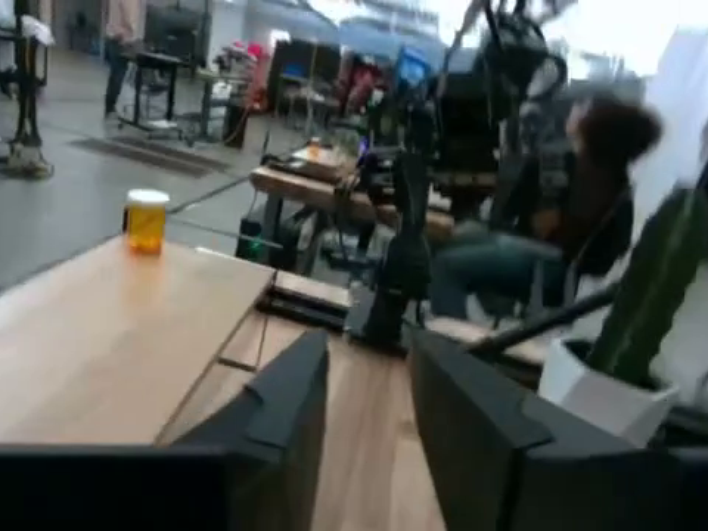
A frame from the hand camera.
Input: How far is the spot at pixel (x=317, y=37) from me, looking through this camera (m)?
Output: 5.28 m or so.
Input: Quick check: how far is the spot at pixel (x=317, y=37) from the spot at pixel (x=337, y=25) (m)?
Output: Looks like 0.24 m.
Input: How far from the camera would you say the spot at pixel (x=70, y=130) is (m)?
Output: It's 4.92 m away.
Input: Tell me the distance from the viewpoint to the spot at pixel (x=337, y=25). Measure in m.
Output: 5.21 m from the camera.
